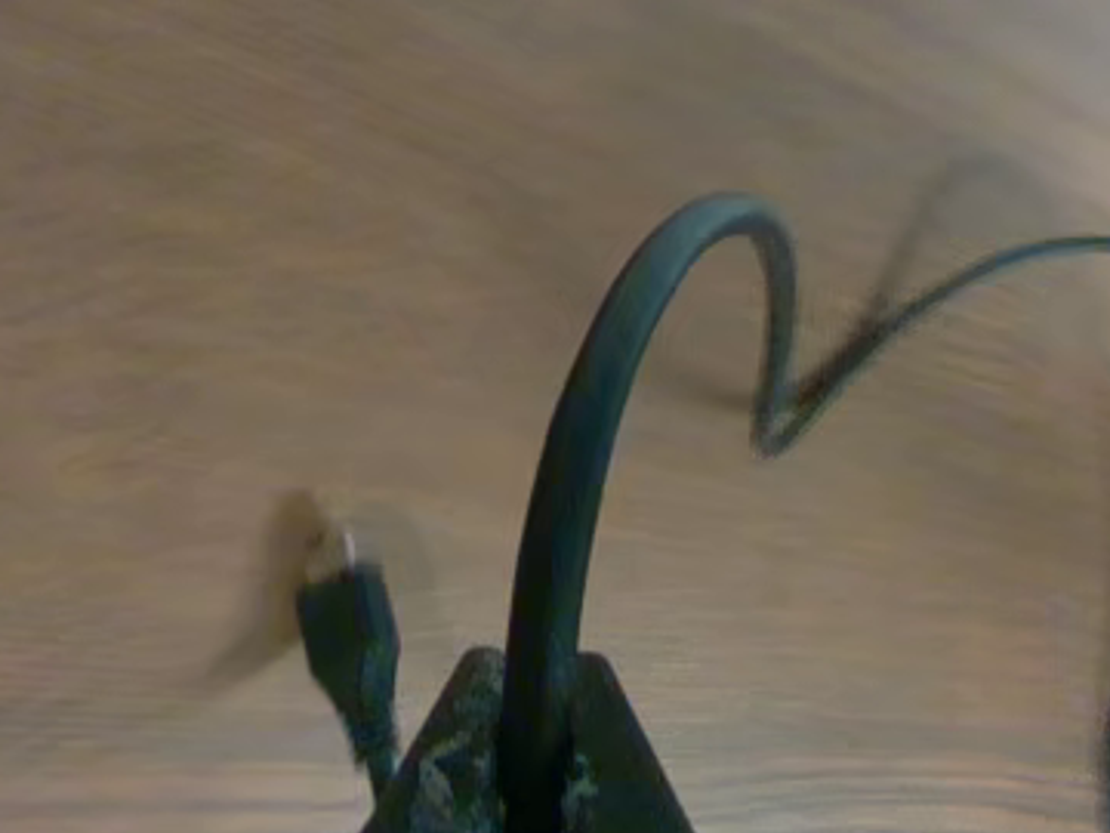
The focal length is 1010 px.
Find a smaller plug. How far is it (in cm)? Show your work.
Position in the image: (349, 630)
Endpoints: (312, 670), (396, 651)
Size in the image = √((396 − 312)² + (670 − 651)²) = 86 px
True size ≈ 2.0 cm
Depth = focal length × true size ÷ size in the image = 1010 × 2.0 ÷ 86 = 23.5 cm
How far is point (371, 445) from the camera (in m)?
0.25
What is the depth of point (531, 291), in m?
0.28
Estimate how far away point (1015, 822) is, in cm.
34.7
